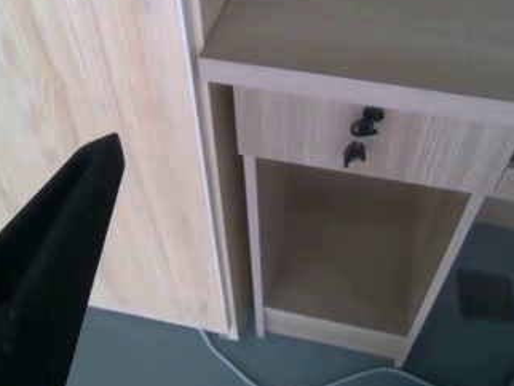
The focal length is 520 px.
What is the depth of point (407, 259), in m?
1.042
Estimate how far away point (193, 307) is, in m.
0.944
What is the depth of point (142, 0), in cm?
47.5
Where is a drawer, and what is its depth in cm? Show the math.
Pixel: (439, 152)
Opposite edges: (237, 119), (506, 162)
Apparent span = sqrt((506 - 237)^2 + (162 - 119)^2) = 272 px
True span ≈ 29.0 cm
Depth = focal length * true span / apparent span = 520 * 29.0 / 272 = 55.4 cm
